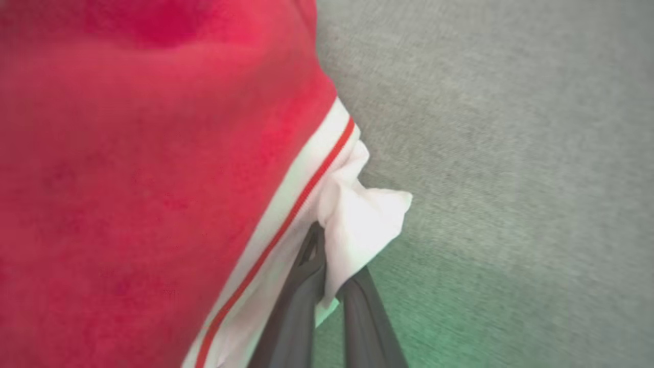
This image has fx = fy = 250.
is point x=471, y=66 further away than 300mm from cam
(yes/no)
No

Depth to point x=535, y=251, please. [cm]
10.7cm

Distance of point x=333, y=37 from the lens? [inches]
5.7in

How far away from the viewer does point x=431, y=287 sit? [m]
0.107m

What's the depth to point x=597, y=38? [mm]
137mm

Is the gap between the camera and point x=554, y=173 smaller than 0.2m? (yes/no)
Yes

